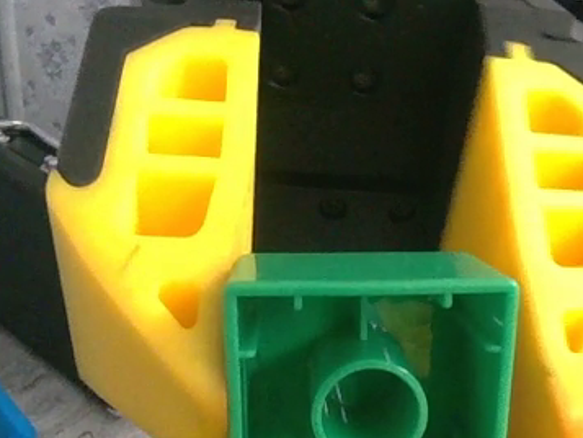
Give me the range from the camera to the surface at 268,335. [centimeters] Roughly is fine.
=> around 8 centimeters
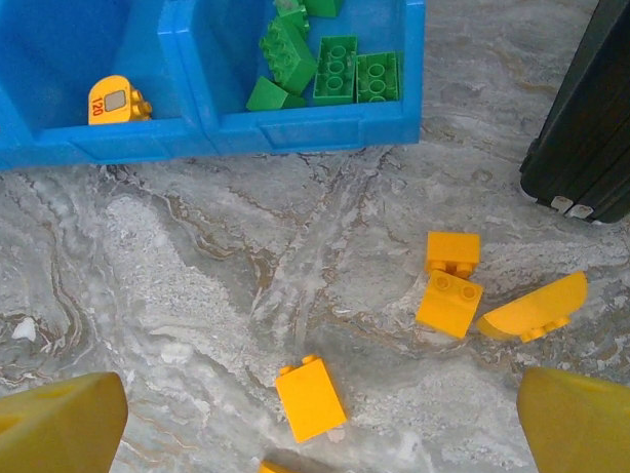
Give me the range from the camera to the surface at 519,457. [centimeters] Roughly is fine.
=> around 23 centimeters
